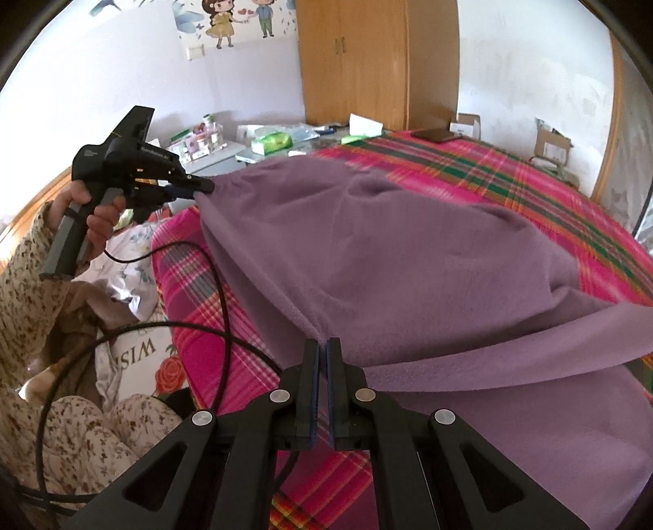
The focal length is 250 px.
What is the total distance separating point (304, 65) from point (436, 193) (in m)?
1.544

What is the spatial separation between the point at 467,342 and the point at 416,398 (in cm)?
4.7

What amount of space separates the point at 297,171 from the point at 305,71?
1.502 metres

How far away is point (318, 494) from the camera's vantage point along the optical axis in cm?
9.6

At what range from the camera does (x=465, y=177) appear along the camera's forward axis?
329 mm

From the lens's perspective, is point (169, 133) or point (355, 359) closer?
point (355, 359)

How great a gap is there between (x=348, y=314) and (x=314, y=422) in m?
0.083

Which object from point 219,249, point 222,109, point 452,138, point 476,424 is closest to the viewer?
point 476,424

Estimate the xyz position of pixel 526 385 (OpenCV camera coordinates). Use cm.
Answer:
(13.6, 7.2, 11.8)

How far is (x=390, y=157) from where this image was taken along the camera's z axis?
0.381 metres

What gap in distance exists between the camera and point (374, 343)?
14.3 centimetres

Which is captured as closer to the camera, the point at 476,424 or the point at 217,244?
the point at 476,424

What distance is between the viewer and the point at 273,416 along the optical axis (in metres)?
0.071

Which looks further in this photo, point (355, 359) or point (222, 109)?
point (222, 109)

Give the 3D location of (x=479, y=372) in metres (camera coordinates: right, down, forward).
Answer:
(0.094, 0.056, 0.126)

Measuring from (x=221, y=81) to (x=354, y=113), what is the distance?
2.610 feet

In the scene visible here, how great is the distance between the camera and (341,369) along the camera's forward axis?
0.313ft

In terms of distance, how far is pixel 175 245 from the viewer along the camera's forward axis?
0.261 metres

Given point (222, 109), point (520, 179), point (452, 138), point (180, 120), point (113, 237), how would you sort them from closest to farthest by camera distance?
point (520, 179) → point (452, 138) → point (113, 237) → point (180, 120) → point (222, 109)

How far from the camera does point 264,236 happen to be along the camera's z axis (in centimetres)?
22.1

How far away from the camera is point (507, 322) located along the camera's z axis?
0.131m

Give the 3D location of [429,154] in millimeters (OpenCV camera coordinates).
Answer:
(192, -231, 394)

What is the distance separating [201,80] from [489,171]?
145.7 cm
